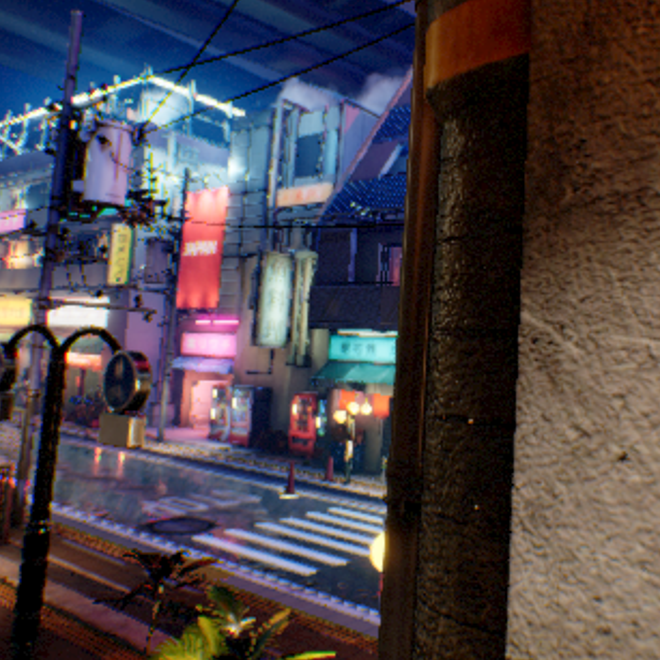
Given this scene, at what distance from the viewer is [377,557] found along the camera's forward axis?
5.07 metres

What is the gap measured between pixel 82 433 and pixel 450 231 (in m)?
26.8

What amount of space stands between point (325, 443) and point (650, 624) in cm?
1998

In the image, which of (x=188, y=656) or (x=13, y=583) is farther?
(x=13, y=583)

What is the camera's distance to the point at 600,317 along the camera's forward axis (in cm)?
212

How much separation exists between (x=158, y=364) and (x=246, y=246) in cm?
712

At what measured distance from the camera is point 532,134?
234 centimetres

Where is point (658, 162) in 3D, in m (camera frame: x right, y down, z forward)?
(1.04, -0.53, 2.01)

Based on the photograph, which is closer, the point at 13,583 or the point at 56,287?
the point at 13,583

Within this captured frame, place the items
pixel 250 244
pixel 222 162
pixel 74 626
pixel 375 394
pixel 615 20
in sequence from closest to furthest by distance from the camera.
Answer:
pixel 615 20 < pixel 74 626 < pixel 375 394 < pixel 250 244 < pixel 222 162

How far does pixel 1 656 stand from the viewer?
8.00m

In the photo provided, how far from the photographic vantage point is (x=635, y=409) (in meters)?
2.03

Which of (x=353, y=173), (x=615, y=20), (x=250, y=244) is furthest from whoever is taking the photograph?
(x=250, y=244)

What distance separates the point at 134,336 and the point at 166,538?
17.0 meters

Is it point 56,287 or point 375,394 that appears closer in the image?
point 375,394

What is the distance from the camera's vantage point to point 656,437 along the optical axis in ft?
6.51

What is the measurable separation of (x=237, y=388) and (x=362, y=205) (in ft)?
30.2

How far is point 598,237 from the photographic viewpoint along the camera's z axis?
214cm

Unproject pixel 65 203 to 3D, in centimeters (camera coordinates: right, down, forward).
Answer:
(-522, -264, 1477)

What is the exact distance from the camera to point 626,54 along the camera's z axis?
6.89ft

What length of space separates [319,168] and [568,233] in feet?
78.0

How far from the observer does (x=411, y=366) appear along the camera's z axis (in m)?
3.55

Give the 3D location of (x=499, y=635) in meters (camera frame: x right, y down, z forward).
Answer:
(0.68, 1.19, 2.74)
